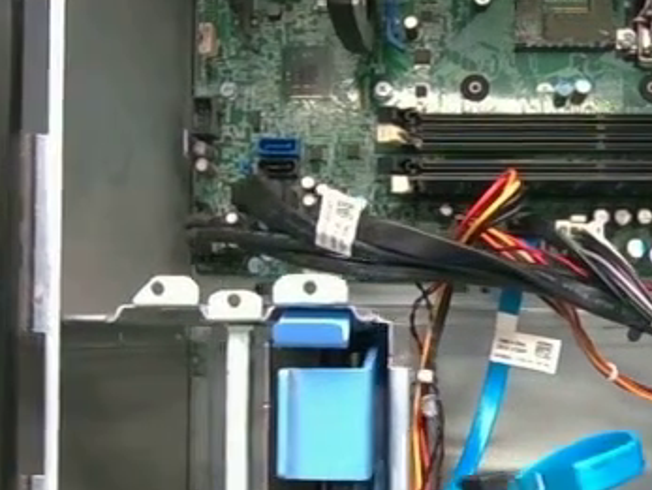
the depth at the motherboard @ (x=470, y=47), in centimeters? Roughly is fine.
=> Approximately 32 cm.
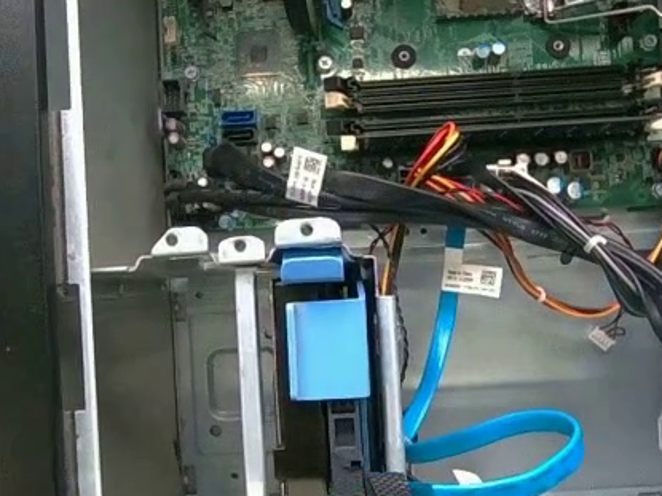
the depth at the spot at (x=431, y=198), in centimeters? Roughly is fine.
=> Approximately 24 cm.
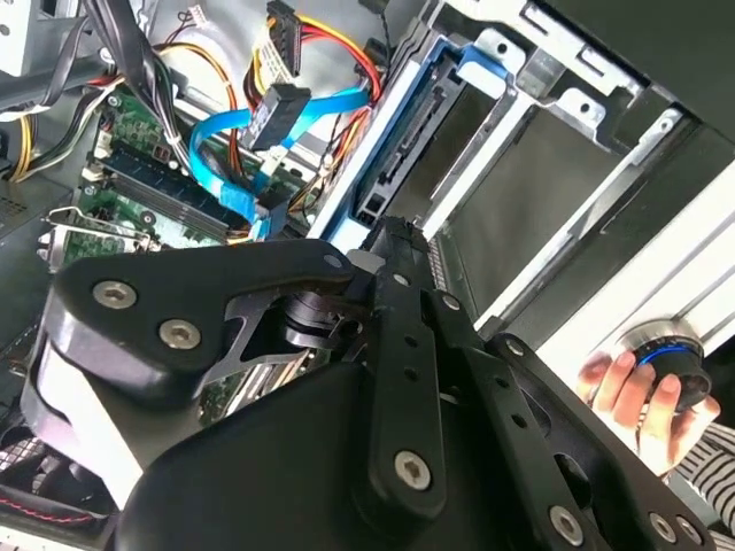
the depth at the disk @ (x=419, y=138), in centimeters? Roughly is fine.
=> Approximately 17 cm.
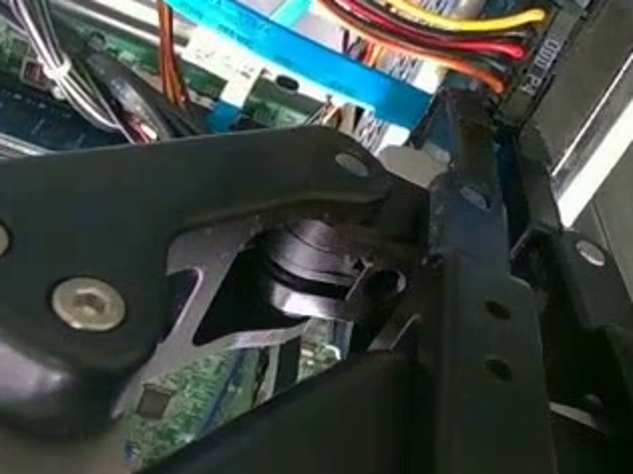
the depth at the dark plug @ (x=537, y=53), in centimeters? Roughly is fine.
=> Approximately 14 cm.
